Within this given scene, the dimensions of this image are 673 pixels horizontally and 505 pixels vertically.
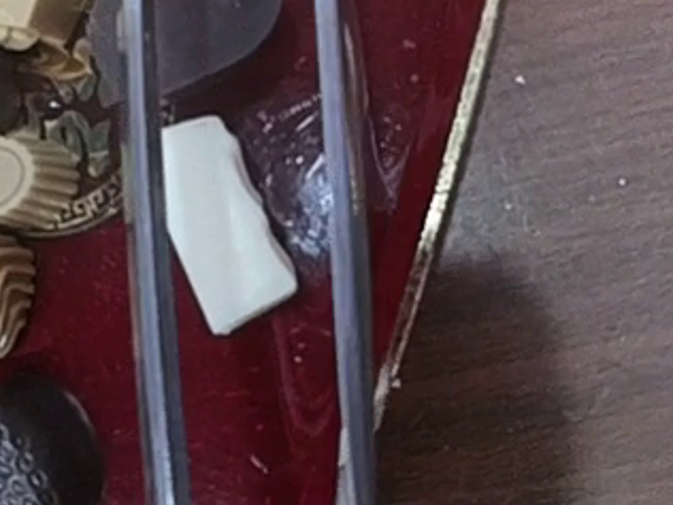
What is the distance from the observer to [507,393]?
0.439 ft

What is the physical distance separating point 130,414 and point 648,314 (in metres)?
0.10

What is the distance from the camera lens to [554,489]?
0.13 meters

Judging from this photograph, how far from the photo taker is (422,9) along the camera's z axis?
136mm

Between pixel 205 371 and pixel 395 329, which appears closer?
pixel 395 329

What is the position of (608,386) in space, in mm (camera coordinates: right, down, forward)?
(53, 25, 132)

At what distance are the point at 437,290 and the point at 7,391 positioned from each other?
8.6 cm

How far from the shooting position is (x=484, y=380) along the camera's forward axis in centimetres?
13.4

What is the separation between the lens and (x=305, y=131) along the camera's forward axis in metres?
0.14

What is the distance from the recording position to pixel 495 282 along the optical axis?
135 millimetres

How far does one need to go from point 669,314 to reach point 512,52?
0.193ft

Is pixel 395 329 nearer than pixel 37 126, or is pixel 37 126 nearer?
pixel 395 329

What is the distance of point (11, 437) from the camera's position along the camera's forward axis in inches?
4.88

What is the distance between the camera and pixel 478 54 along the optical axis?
11.5 cm

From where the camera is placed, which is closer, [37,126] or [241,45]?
[241,45]

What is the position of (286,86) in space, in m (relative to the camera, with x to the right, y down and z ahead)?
(-0.009, -0.032, 0.136)

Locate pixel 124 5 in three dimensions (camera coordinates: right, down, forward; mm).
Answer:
(-36, -43, 117)

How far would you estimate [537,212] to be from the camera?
13.4 centimetres

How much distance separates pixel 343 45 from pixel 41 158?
0.201 ft

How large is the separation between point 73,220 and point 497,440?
0.308 ft

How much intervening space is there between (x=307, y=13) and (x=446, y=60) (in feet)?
0.09
